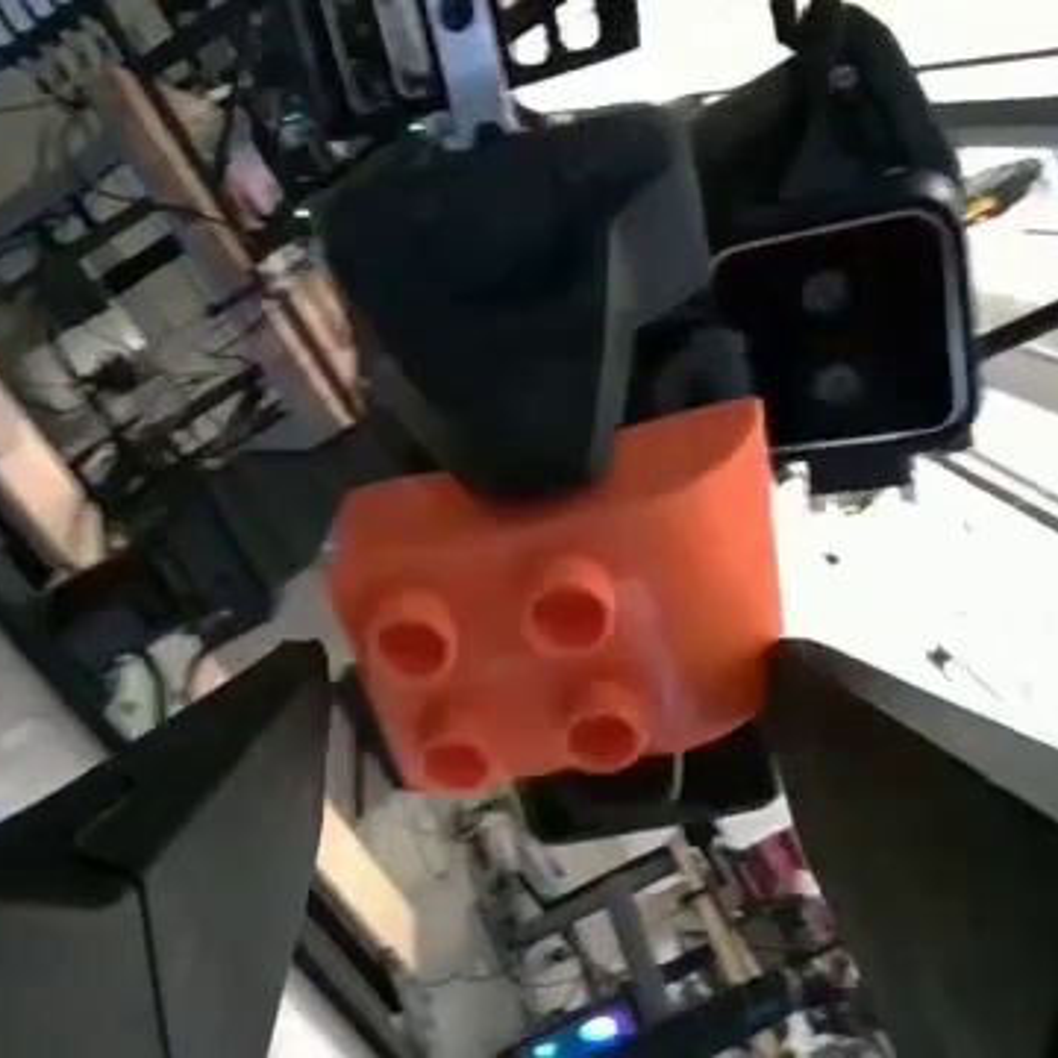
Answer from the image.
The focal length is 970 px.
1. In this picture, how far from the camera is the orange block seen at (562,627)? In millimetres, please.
104 mm or so.
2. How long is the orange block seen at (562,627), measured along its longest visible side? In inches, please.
1.9 in or so.
